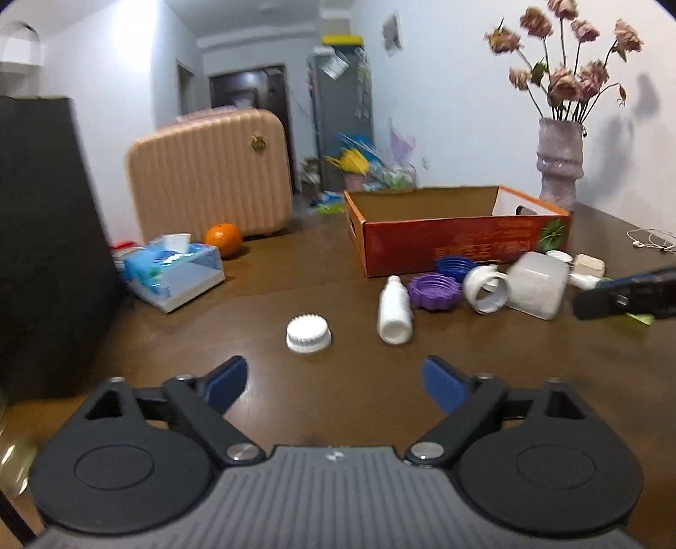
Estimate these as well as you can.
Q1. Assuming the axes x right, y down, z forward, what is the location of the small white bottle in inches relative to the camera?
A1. (1.9, 1.3, 10.3)

